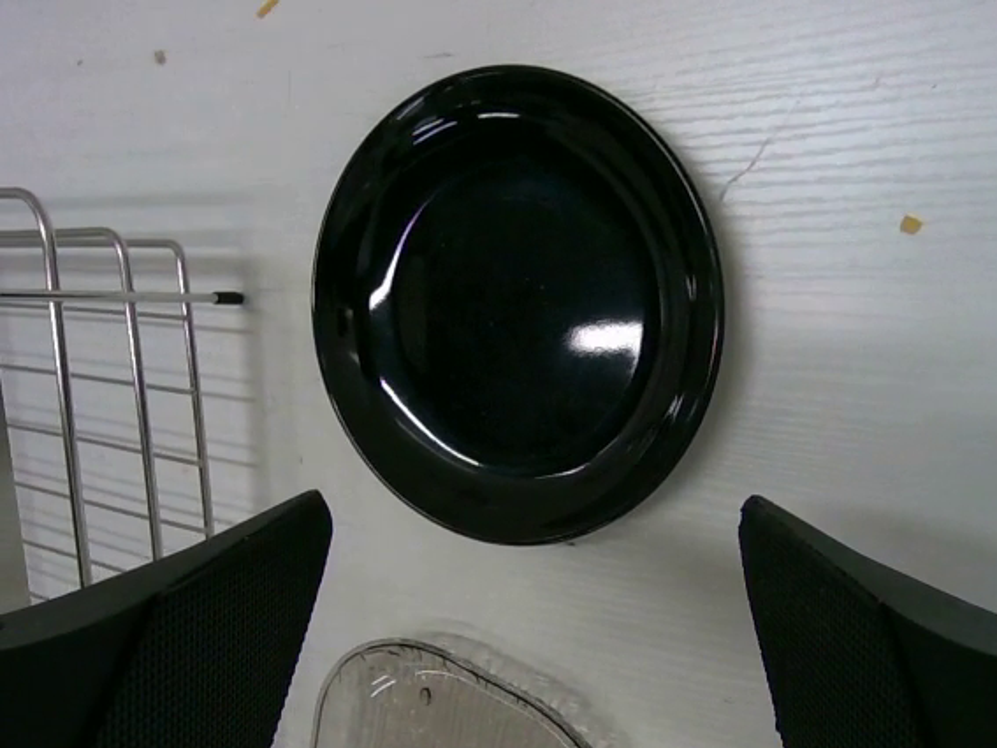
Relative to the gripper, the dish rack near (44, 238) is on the left.
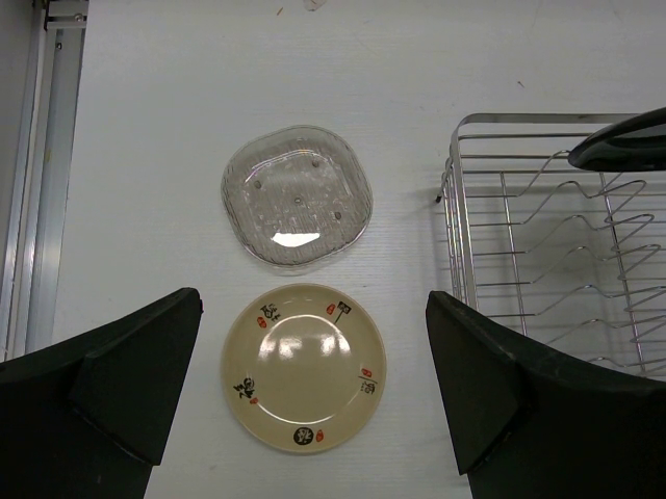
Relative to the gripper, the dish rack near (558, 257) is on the right.
